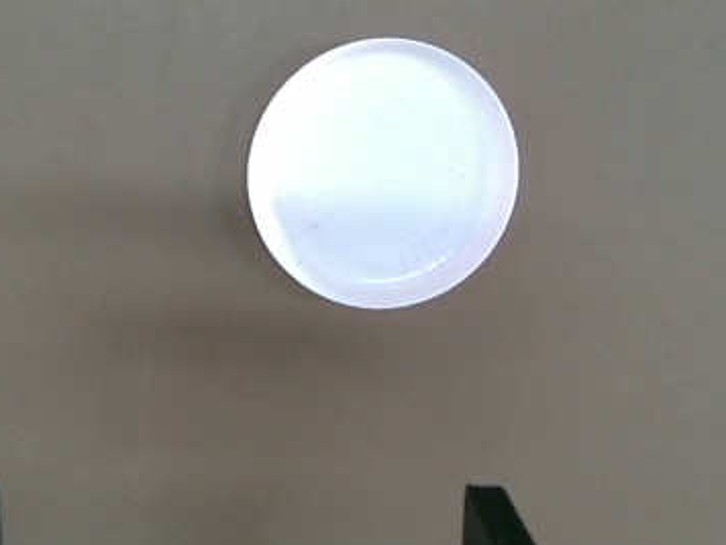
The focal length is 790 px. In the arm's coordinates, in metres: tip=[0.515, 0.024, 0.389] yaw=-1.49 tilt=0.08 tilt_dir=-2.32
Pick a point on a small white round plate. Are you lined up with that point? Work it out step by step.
Small white round plate: pixel (382, 152)
Where the gripper would land: (238, 203)
Error right in the picture ≈ 0.100 m
Error up in the picture ≈ 0.034 m
Picture right, in the arm's axes = (cos(yaw), sin(yaw)) = (cos(-1.49), sin(-1.49)) = (0.081, -0.997)
Picture up, in the arm's axes = (-sin(yaw), cos(yaw)) = (0.997, 0.081)
Move = error right * picture right + error up * picture up = 0.100 * (0.081, -0.997) + 0.034 * (0.997, 0.081) = (0.042, -0.097) m
New position = tip + move = (0.515, 0.024) + (0.042, -0.097) = (0.557, -0.073) m
Distance to move = sqrt(0.042^2 + (-0.097)^2) = 0.106 m
Lined up (within 0.02 m)? 0.106 >= 0.02, so no
